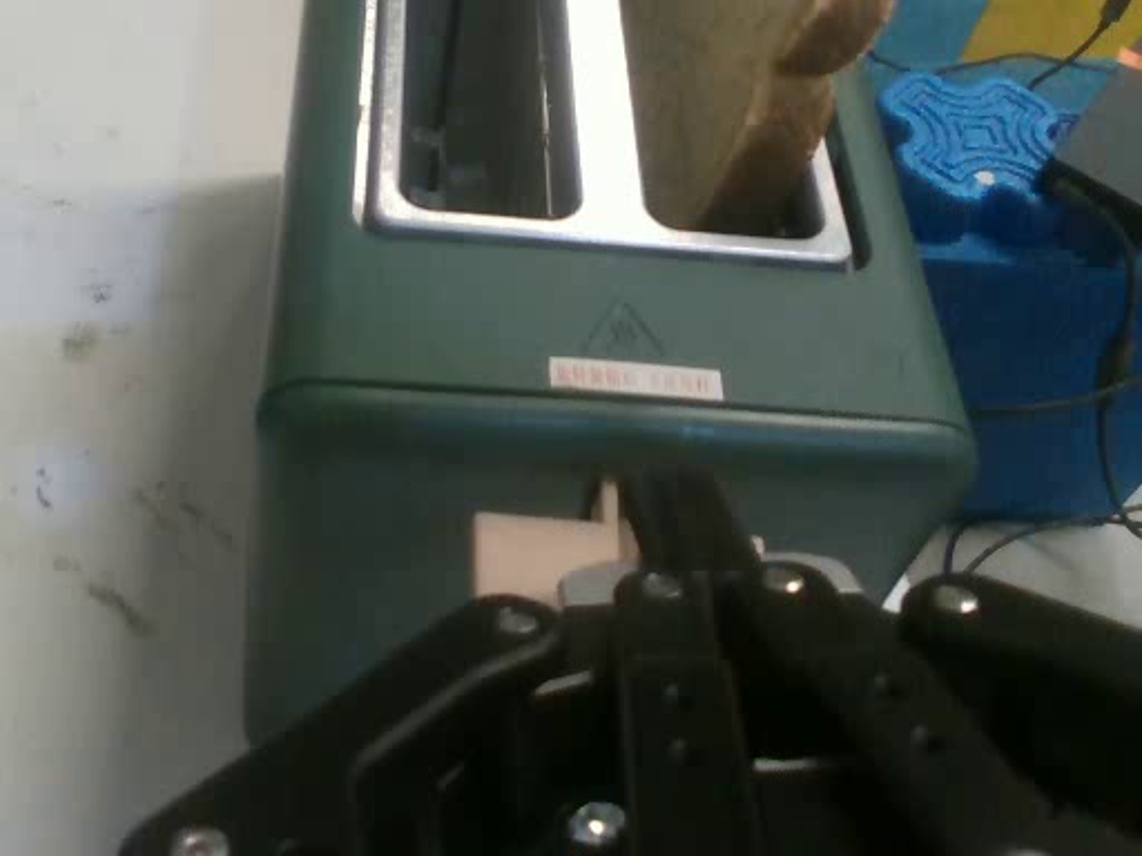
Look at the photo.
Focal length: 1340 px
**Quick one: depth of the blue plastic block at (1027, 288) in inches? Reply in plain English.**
The blue plastic block at (1027, 288) sits about 33.2 inches away.

